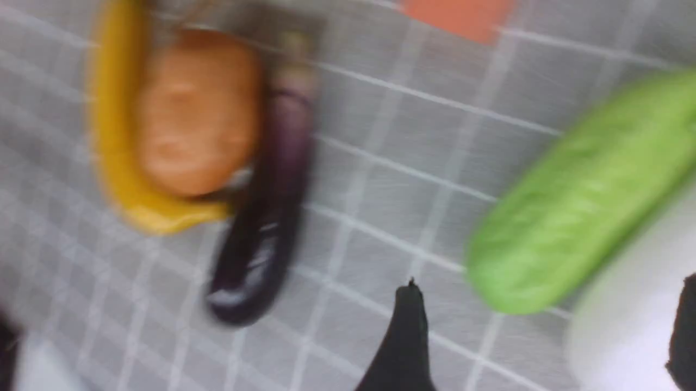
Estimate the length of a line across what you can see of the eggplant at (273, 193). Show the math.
True size ≈ 15.3 cm
Edge pixels: (234, 325), (311, 68)
Size in pixels = √((311 − 234)² + (325 − 68)²) = 268 px
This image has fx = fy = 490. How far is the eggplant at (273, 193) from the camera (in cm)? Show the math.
Distance from the camera = focal length × true size / size in pixels = 490 × 15.3 / 268 = 28.0 cm
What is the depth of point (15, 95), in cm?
40.3
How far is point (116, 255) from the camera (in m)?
0.362
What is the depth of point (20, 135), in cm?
40.1
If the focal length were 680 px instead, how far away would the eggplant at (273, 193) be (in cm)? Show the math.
Distance from the camera = focal length × true size / size in pixels = 680 × 15.3 / 268 = 38.8 cm
